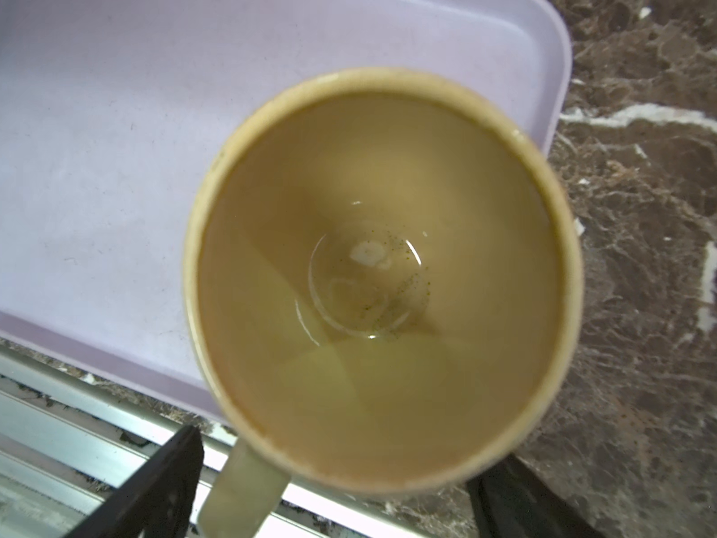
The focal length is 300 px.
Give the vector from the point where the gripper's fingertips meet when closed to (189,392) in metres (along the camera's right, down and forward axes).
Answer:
(-0.076, 0.009, 0.053)

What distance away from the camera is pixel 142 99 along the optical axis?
15.2 centimetres

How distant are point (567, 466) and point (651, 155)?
14.4 cm

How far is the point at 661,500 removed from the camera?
0.513ft

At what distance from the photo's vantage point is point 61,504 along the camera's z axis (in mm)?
150

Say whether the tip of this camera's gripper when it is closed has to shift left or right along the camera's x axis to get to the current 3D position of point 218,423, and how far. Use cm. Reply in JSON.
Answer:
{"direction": "left", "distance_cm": 6.3}

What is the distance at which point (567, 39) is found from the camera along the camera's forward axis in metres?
0.143

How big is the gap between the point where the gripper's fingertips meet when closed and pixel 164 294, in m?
0.115

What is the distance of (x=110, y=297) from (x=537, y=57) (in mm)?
243

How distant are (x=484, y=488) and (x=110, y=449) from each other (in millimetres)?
186

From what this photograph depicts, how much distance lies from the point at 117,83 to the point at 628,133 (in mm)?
262

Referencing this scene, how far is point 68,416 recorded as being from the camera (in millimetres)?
153

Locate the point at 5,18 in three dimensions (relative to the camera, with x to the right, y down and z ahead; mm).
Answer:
(-199, -133, 151)

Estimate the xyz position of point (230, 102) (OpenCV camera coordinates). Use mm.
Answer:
(-68, -82, 153)

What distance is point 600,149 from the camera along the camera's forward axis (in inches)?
6.23

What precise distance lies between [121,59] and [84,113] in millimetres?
34

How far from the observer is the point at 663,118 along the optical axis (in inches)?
6.26

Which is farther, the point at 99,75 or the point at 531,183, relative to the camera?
the point at 99,75

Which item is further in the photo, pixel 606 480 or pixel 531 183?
pixel 606 480

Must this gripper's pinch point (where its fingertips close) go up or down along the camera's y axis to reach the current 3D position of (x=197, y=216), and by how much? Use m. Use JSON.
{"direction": "up", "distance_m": 0.060}

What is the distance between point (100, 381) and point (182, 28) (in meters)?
0.185

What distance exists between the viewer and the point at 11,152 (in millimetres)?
150

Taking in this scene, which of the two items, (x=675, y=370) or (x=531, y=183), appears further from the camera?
(x=675, y=370)

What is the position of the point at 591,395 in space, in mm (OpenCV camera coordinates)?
(110, 57, 157)

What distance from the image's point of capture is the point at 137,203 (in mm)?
151
